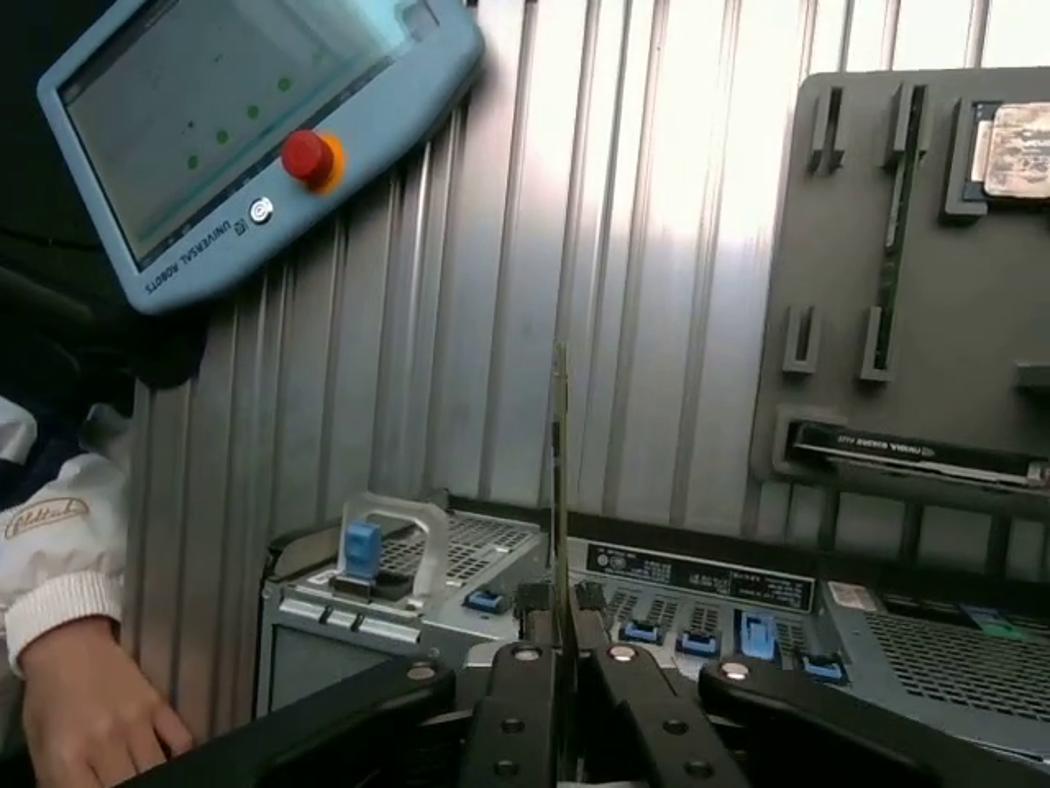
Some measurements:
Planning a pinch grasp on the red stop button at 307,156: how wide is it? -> 3 centimetres
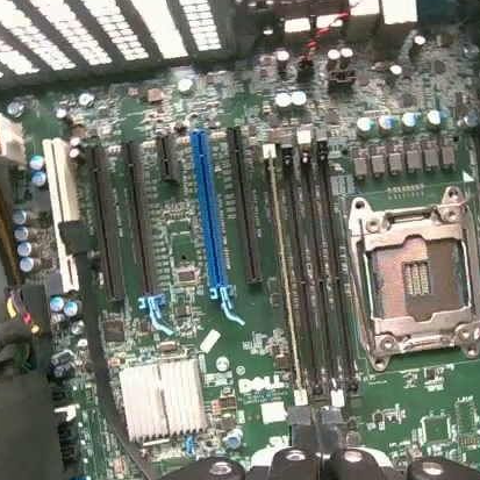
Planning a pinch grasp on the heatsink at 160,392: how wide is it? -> 5 centimetres
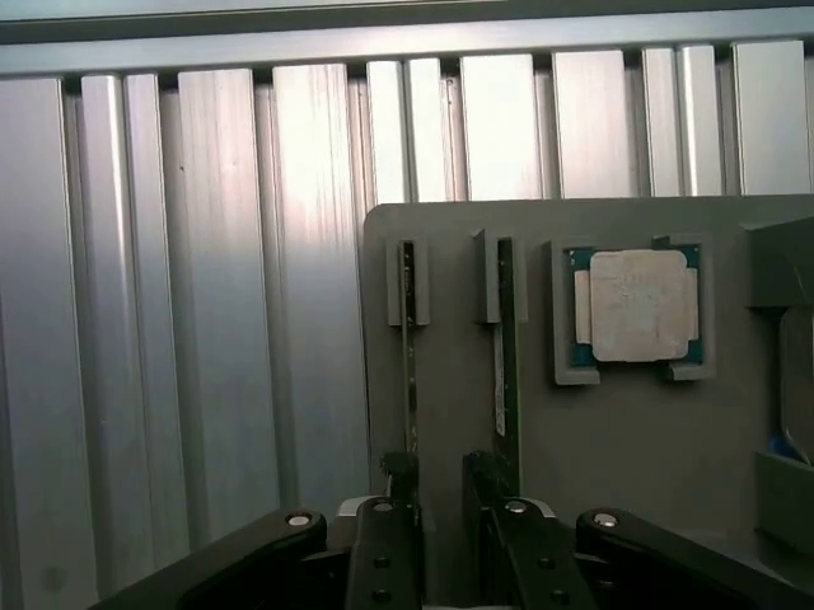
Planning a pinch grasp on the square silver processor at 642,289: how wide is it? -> 4 centimetres
